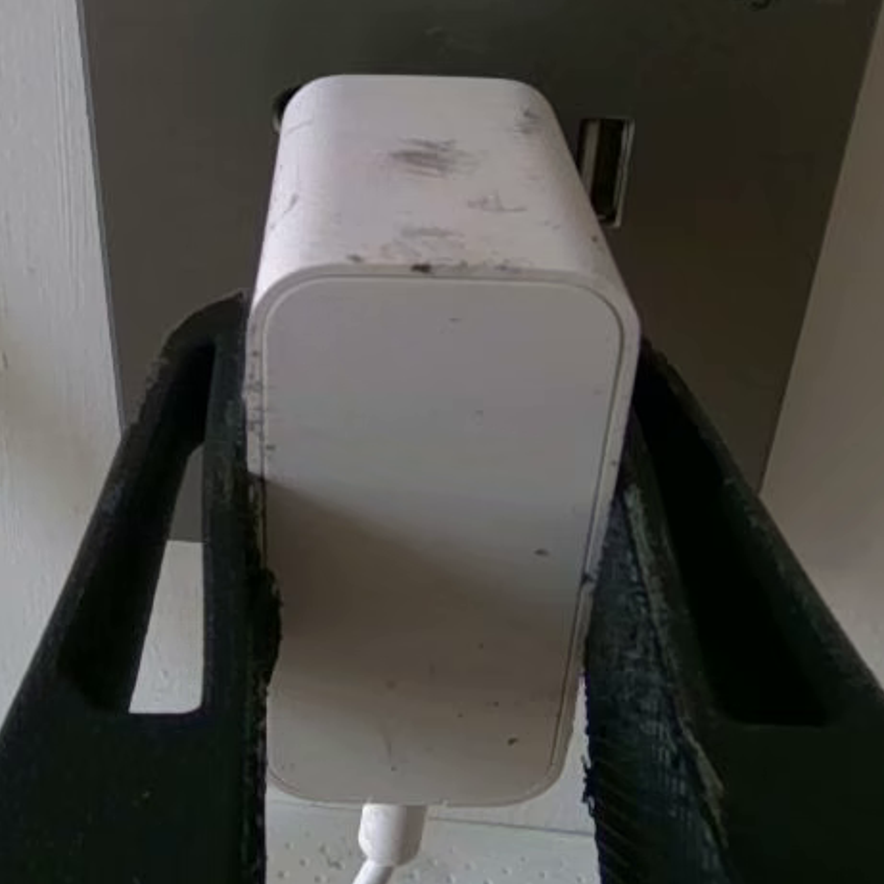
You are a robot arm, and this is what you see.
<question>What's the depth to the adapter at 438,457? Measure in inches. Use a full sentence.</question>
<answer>The camera sees the adapter at 438,457 at a depth of 4.0 in.</answer>
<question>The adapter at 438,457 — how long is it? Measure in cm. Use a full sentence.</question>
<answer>The actual length of the adapter at 438,457 is close to 7.1 cm.</answer>
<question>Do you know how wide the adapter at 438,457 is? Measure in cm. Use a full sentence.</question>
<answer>The width across the adapter at 438,457 works out to 3.0 cm.</answer>
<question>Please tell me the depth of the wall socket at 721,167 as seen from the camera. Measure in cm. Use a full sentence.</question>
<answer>Measured from the camera, the wall socket at 721,167 is 13.2 cm away.</answer>
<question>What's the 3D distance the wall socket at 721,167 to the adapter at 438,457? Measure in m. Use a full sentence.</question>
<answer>In the real scene, the wall socket at 721,167 and the adapter at 438,457 are separated by 0.054 m, point to point.</answer>
